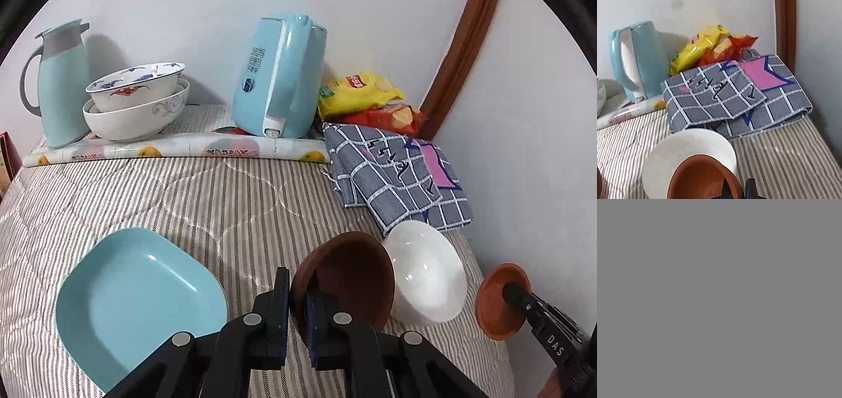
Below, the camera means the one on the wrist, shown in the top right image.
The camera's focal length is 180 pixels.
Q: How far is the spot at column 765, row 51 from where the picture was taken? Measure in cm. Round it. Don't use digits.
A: fifty-nine centimetres
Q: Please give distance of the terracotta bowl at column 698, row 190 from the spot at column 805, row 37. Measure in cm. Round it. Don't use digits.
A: forty-nine centimetres
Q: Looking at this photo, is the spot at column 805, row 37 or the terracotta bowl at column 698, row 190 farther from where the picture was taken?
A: the spot at column 805, row 37
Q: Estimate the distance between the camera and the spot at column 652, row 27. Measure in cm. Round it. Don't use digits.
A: forty centimetres
